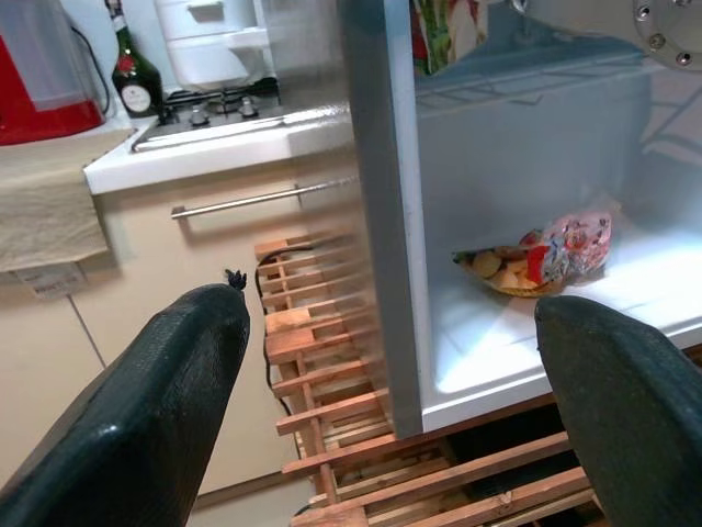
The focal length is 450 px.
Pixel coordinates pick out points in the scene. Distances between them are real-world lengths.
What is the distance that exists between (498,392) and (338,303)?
0.650ft

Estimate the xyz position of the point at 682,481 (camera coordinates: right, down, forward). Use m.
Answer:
(0.044, 0.030, 0.060)

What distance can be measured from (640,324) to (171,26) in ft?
3.064

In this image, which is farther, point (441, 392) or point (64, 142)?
point (64, 142)

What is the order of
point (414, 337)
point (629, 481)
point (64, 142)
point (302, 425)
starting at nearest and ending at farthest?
point (629, 481)
point (414, 337)
point (302, 425)
point (64, 142)

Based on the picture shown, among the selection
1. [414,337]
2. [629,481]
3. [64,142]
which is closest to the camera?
[629,481]

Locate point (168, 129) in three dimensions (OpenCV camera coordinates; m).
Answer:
(-0.299, -0.213, 0.702)

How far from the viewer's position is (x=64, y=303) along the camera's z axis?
66.7 cm

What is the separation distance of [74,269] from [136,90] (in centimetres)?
46.2

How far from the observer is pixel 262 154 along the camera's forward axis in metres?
0.633

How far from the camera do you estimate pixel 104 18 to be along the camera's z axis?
2.992 ft

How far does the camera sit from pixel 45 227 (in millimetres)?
593

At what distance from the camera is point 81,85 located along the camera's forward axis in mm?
884

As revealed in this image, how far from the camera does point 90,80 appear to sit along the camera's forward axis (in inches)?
36.28

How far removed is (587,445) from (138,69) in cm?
105.6

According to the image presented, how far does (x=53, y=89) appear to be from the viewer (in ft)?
2.743

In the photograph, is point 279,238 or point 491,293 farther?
point 279,238

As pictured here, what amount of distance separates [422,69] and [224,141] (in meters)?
0.388

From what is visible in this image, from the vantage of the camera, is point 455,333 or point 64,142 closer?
point 455,333

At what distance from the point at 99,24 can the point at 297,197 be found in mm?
645

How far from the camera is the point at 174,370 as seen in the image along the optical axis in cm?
6.5

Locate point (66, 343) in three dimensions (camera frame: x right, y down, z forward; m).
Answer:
(-0.460, 0.127, 0.697)

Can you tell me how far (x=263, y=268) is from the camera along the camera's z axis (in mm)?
644
